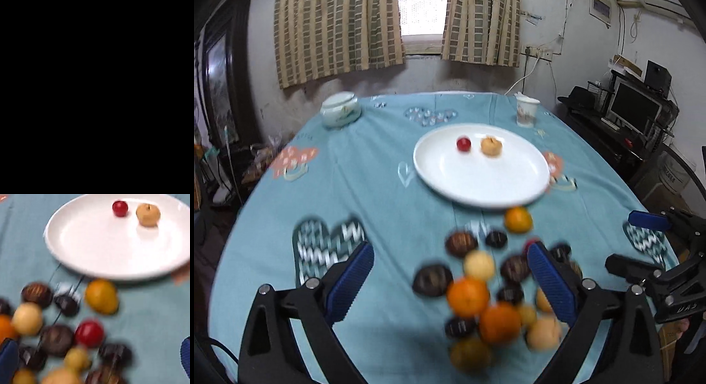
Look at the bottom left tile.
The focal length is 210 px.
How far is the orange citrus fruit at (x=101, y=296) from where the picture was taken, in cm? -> I'd say 24.2 cm.
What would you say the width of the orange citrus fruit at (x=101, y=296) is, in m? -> Just about 0.039 m.
